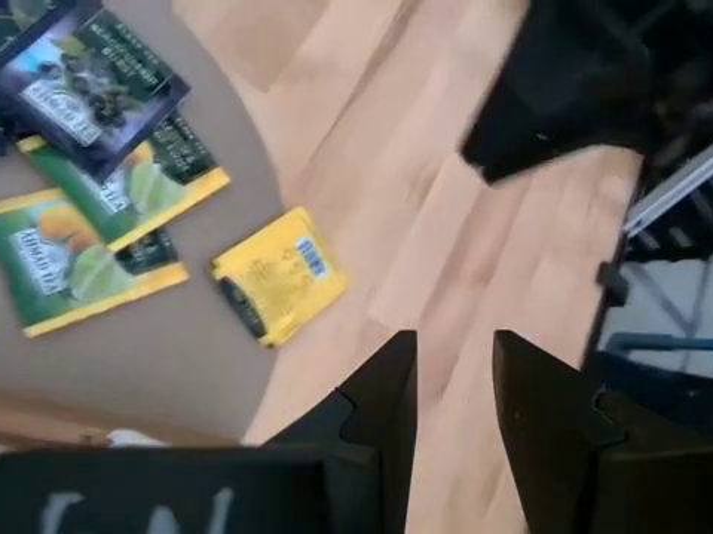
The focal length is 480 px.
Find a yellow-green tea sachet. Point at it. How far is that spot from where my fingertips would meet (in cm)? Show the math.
Where the fingertips would meet: at (458, 355), depth ≈ 11.0 cm
Yellow-green tea sachet: at (72, 281), depth ≈ 23.6 cm
Ahead = object depth - fingertip depth = 23.6 - 11.0 = 12.6 cm
Right of the fingertips ≈ -17.9 cm
Down from the fingertips ≈ -1.4 cm
Total distance = sqrt(ahead^2 + right^2 + down^2) = sqrt(12.6^2 + (-17.9)^2 + (-1.4)^2) = 21.9 cm
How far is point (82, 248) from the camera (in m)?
0.239
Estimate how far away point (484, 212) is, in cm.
41.8
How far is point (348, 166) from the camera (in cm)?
34.0
